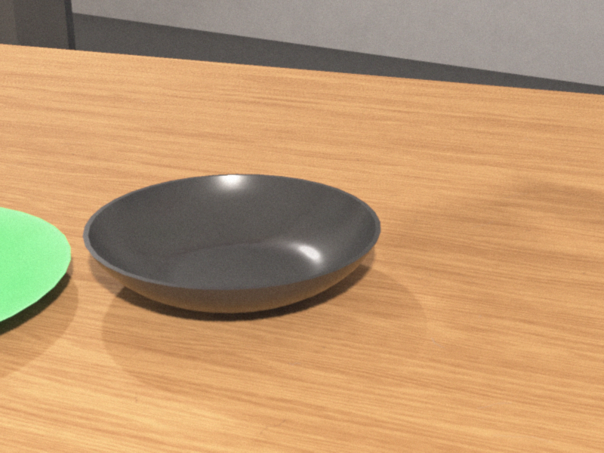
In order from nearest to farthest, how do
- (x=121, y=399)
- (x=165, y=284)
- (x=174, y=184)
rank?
(x=121, y=399) < (x=165, y=284) < (x=174, y=184)

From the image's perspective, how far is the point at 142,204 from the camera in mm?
606

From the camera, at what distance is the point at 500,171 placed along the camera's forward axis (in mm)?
747

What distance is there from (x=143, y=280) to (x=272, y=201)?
15.7cm

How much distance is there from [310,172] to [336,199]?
14.1 centimetres

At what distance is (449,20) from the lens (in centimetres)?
414.6

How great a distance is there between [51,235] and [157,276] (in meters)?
0.076

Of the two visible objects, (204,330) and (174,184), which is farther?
(174,184)

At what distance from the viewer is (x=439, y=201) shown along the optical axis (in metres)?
0.687

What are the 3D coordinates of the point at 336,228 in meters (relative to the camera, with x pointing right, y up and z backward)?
(0.021, -0.001, -0.595)

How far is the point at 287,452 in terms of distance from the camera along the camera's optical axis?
1.364ft

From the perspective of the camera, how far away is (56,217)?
661 mm

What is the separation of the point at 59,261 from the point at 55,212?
12.1 centimetres

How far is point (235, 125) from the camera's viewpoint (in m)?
0.857

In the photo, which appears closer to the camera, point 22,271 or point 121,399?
point 121,399

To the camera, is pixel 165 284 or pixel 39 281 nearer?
pixel 165 284

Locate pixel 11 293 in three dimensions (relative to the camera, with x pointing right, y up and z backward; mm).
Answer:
(-159, -37, -531)

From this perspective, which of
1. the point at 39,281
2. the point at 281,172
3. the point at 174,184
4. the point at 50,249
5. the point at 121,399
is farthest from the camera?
the point at 281,172

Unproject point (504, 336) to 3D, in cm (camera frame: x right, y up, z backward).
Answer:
(10.6, -5.8, -50.9)

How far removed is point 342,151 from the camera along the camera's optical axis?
791 mm

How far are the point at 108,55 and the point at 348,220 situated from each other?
1.990 feet

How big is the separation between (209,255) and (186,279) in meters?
0.035

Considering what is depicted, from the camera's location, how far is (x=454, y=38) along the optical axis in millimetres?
4160
